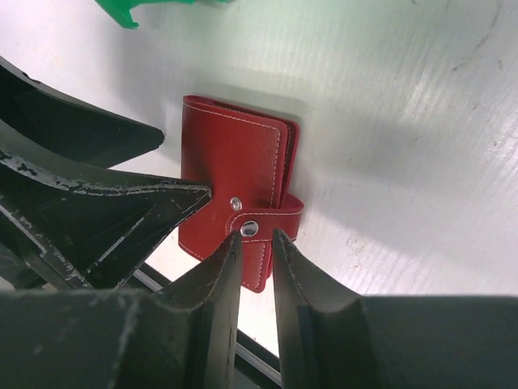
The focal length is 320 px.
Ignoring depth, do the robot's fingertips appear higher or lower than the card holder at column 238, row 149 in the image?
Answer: lower
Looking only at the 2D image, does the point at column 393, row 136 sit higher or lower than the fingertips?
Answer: higher
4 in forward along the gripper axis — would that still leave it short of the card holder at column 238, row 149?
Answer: no
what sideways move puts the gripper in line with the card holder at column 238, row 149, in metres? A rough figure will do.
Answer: left by 0.01 m
